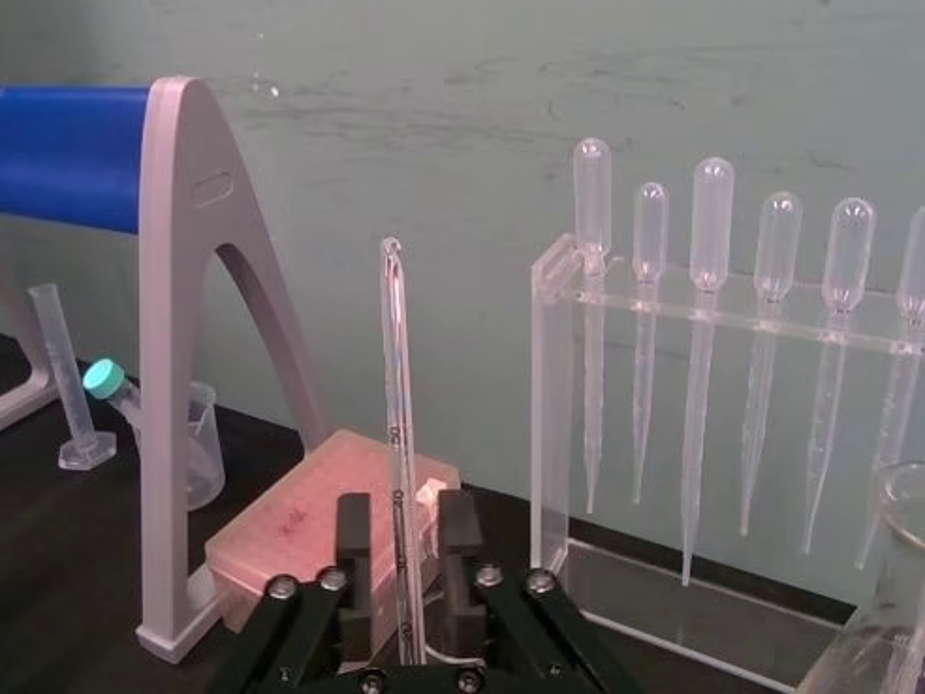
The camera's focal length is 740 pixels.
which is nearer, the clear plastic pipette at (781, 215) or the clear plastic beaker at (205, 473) clear plastic pipette
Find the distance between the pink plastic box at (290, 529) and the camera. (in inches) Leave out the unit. 14.6
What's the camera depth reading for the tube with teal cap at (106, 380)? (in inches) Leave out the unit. 16.6
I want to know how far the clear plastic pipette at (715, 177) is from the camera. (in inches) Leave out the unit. 11.0
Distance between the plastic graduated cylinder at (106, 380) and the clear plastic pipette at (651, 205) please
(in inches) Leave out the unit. 12.0
